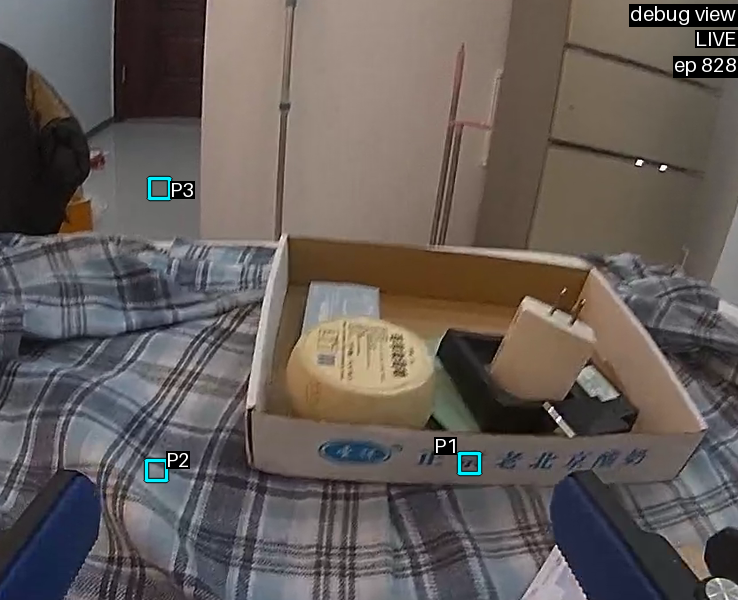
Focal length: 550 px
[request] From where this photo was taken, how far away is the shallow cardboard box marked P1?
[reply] Roughly 24.4cm
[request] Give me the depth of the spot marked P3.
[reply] Roughly 269.1cm
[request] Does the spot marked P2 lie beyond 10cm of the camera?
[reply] Yes
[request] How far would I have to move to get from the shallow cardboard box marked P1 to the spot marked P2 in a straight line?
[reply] Roughly 14.7cm
